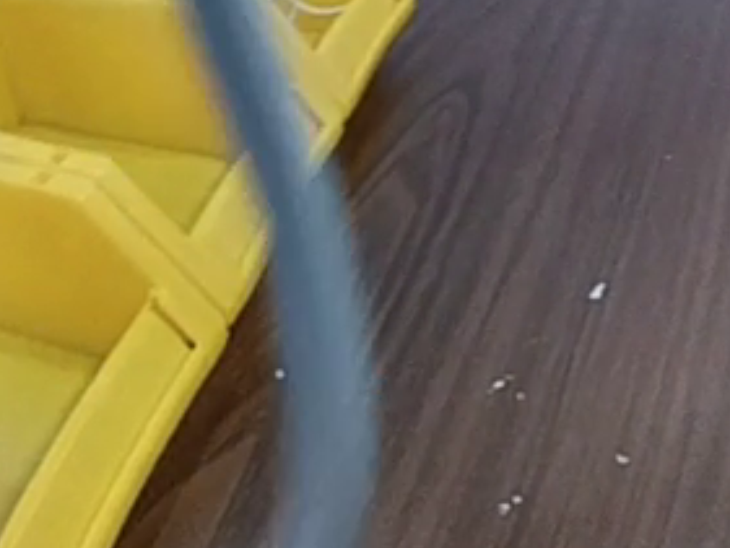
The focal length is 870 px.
So how far away from us is the spot at (89,453) in this picture?

0.227 m

Estimate how far from the lens the spot at (9,123) is.

0.396 m

What's farther from the viewpoint: the spot at (352,544) or the spot at (442,242)?

the spot at (442,242)

How far from the camera would you say the spot at (653,492) is?

0.265 m

Is the distance from the camera to the spot at (68,53) smaller than the distance from the camera to the spot at (237,206)?

nope

Measure the straight-line distance from the spot at (9,123) to the spot at (442,242).

0.218 m

